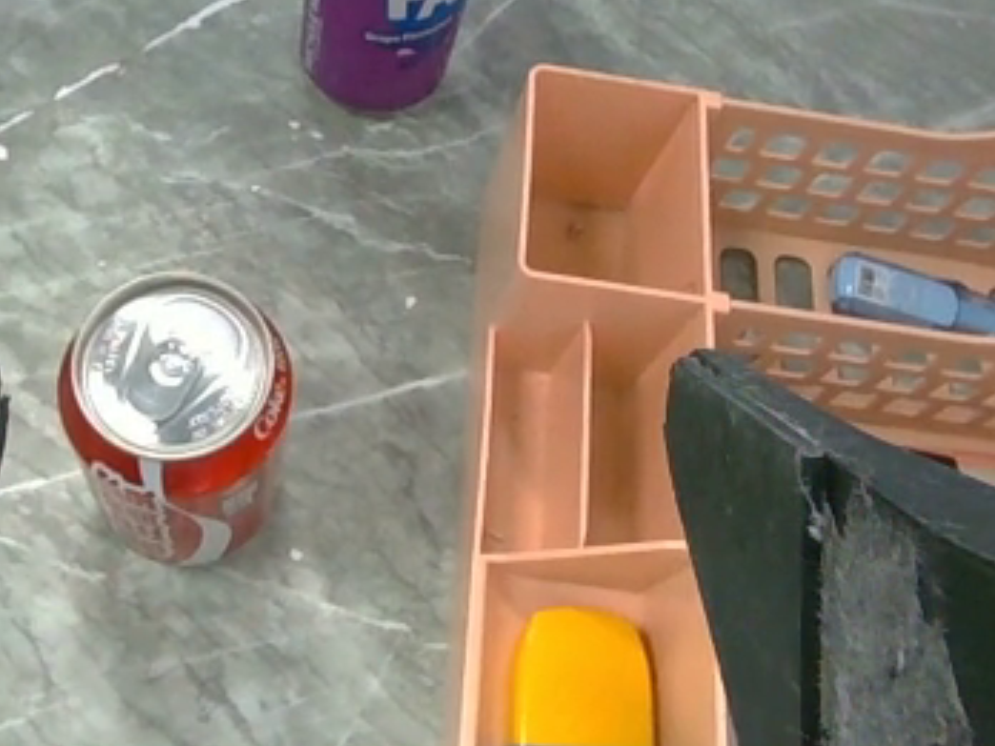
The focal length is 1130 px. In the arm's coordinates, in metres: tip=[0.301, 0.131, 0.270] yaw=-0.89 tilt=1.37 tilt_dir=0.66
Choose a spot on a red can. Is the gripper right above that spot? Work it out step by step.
Red can: at (175, 413)
Where the gripper would land: (281, 645)
Error right in the picture ≈ -0.033 m
Error up in the picture ≈ 0.042 m
Picture right, in the arm's axes = (cos(yaw), sin(yaw)) = (cos(-0.89), sin(-0.89)) = (0.629, -0.777)
Picture up, in the arm's axes = (-sin(yaw), cos(yaw)) = (0.777, 0.629)
Move = error right × picture right + error up × picture up = -0.033 × (0.629, -0.777) + 0.042 × (0.777, 0.629) = (0.012, 0.052) m
Target = tip + move = (0.301, 0.131) + (0.012, 0.052) = (0.313, 0.183) m
Length of the move = √(0.012² + 0.052²) = 0.053 m
Lined up (within 0.02 m)? 0.053 ≥ 0.02, so no
